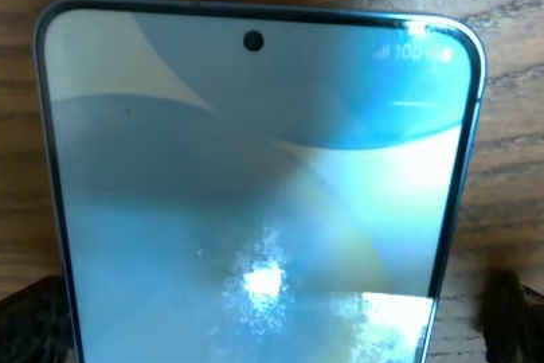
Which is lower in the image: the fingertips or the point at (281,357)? The point at (281,357).
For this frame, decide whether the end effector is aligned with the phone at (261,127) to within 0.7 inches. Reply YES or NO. NO.
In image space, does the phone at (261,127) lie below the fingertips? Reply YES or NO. NO.
